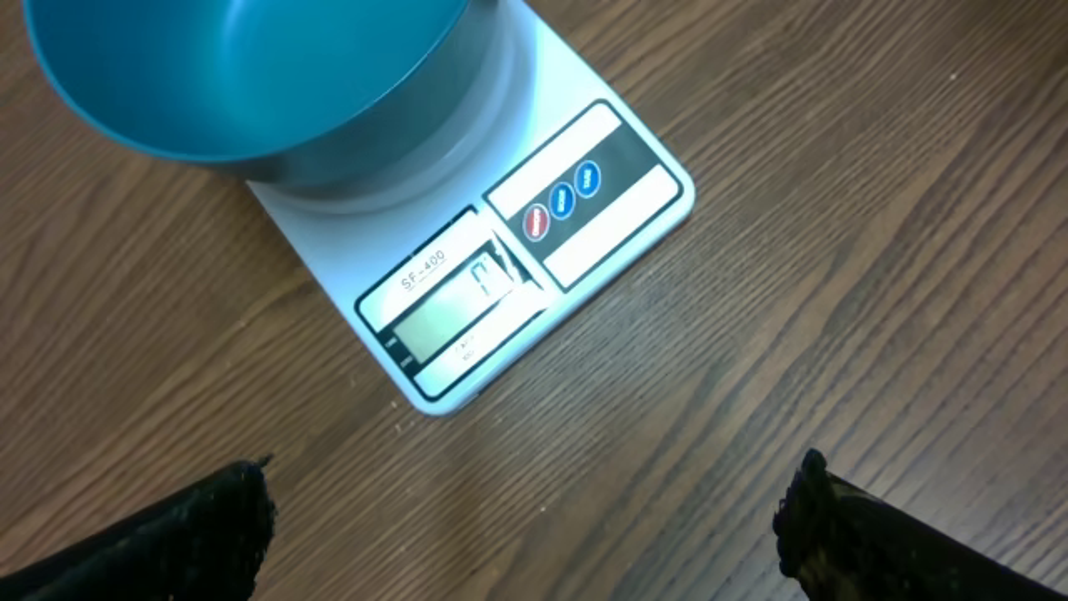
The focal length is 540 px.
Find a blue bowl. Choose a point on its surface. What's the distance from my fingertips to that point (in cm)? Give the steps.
Where the fingertips would meet: at (530, 494), depth ≈ 9.5 cm
Blue bowl: at (284, 92), depth ≈ 23.5 cm
Ahead = object depth − fingertip depth = 23.5 − 9.5 = 14.0 cm
Right of the fingertips ≈ -10.9 cm
Down from the fingertips ≈ -12.5 cm
Total distance = √(ahead² + right² + down²) = √(14.0² + (-10.9)² + (-12.5)²) = 21.7 cm
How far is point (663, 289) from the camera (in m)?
0.237
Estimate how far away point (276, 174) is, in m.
0.181
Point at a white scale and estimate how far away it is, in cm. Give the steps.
Position in the image: (461, 249)
Opposite edges: (339, 308), (619, 97)
Size in pixels = √((619 − 339)² + (308 − 97)²) = 351 px
Physical size ≈ 15.1 cm
Distance from the camera = focal length × physical size / size in pixels = 540 × 15.1 / 351 = 23.2 cm
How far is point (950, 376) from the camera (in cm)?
21.5
